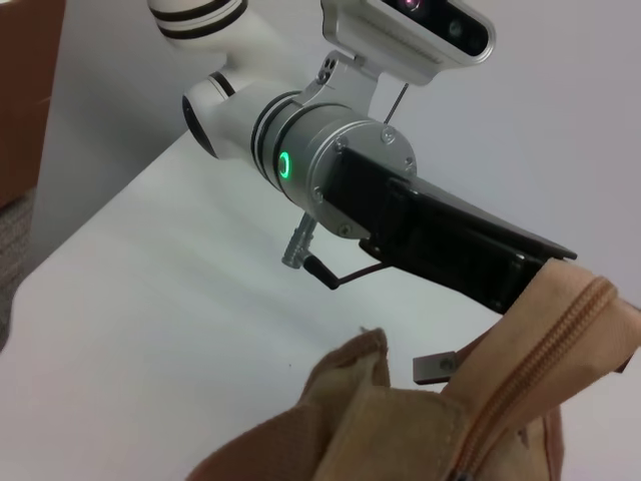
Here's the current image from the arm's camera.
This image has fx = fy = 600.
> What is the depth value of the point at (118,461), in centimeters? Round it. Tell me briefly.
Around 36cm.
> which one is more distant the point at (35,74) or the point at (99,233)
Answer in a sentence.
The point at (35,74) is further.
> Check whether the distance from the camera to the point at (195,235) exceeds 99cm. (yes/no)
No
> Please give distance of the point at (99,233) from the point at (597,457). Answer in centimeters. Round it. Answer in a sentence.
My estimate is 46cm.
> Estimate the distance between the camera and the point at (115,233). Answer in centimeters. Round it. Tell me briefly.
About 49cm from the camera.
